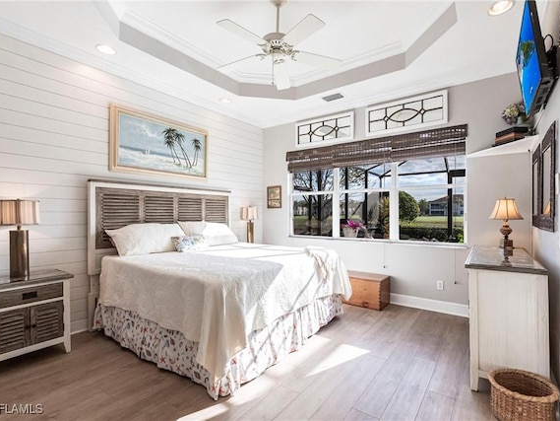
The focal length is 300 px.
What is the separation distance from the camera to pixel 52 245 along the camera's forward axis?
10.1ft

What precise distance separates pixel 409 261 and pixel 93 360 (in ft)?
12.2

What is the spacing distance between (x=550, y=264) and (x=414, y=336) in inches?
54.8

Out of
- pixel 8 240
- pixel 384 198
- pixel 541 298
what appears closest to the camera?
pixel 541 298

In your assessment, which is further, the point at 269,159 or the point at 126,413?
the point at 269,159

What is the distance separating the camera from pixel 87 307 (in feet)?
10.9

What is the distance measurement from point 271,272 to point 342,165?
2.66 m

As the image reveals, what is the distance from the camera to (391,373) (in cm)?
233

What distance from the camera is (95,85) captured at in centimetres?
341

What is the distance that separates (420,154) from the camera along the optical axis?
12.7ft

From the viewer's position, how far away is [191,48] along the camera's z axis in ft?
11.5

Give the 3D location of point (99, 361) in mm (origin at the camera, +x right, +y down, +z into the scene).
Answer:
(-1550, 1299, 2615)

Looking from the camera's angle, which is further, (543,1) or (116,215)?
(116,215)

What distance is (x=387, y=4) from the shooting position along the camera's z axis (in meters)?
2.66

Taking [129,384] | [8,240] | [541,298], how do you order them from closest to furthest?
[541,298] → [129,384] → [8,240]

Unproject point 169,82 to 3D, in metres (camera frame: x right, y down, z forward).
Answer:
(-1.44, -1.68, 3.94)

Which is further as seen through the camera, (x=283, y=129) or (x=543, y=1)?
(x=283, y=129)

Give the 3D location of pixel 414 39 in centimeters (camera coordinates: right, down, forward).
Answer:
(146, -185, 316)

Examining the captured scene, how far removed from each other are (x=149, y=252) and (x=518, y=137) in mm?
4093

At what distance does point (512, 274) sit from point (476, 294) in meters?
0.26

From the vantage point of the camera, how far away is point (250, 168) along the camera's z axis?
214 inches

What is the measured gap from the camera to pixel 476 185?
3479mm

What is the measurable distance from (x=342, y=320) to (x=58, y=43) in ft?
13.9
